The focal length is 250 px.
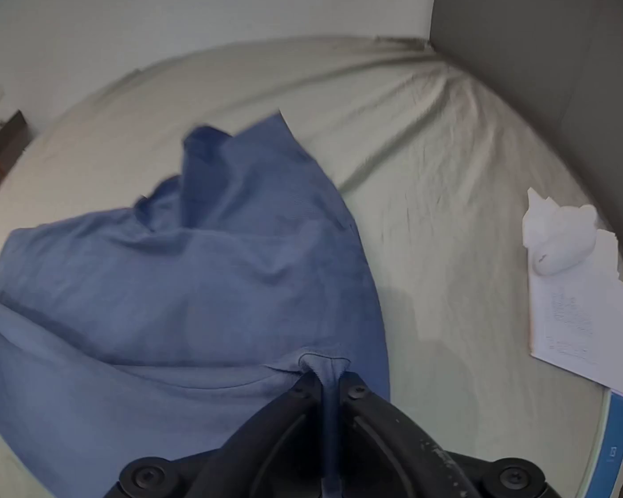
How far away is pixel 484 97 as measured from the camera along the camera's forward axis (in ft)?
1.322

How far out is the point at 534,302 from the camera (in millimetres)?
153

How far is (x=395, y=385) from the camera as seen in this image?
13.6 centimetres

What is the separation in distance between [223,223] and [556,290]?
0.307 meters

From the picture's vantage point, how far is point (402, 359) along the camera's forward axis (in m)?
0.145

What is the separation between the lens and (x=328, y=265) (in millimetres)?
171

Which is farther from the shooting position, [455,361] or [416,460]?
[455,361]

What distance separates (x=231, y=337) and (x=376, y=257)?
120mm

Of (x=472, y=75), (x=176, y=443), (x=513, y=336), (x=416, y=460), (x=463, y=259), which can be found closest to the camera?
(x=416, y=460)

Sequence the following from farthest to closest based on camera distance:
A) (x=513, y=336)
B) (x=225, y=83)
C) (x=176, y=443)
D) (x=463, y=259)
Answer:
(x=225, y=83), (x=463, y=259), (x=513, y=336), (x=176, y=443)

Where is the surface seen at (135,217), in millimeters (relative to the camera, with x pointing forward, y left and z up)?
(211, 175, 33)

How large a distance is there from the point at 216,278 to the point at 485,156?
1.130 ft

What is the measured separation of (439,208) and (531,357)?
15.6 centimetres

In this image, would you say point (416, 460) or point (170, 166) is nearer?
point (416, 460)

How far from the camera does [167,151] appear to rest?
0.301 m

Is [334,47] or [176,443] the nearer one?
[176,443]

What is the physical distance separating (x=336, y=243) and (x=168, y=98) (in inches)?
21.41

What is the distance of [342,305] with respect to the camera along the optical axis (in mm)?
153

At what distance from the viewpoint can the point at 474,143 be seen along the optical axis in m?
0.284

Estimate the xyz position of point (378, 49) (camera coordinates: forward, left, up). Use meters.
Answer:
(0.594, -0.182, 0.613)

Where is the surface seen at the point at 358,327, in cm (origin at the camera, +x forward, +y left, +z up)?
(14.5, -2.8, -4.8)

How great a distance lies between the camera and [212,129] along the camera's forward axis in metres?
0.259

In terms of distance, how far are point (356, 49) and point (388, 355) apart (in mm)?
790
